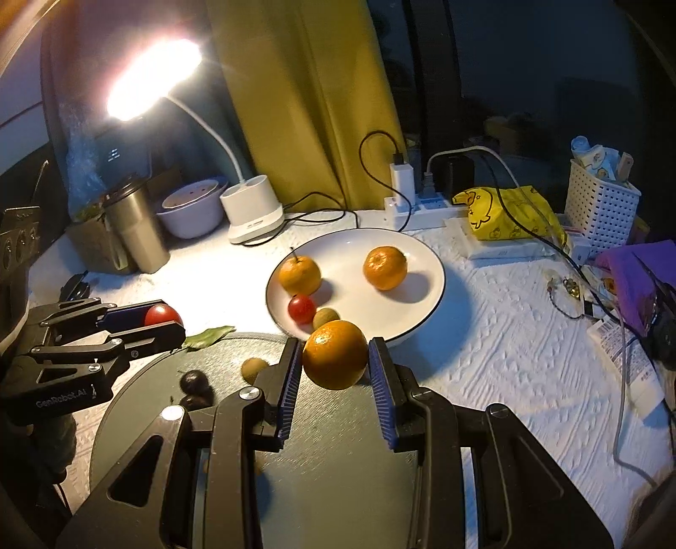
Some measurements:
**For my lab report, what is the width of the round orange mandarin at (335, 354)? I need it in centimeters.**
3.5 cm

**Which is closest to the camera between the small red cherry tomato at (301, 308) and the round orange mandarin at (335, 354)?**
The round orange mandarin

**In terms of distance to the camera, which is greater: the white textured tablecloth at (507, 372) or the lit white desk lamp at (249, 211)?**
The lit white desk lamp

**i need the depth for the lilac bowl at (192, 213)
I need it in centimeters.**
39.2 cm

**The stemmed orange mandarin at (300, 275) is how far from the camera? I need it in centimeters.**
25.4 cm

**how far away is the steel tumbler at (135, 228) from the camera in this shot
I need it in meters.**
0.325 m

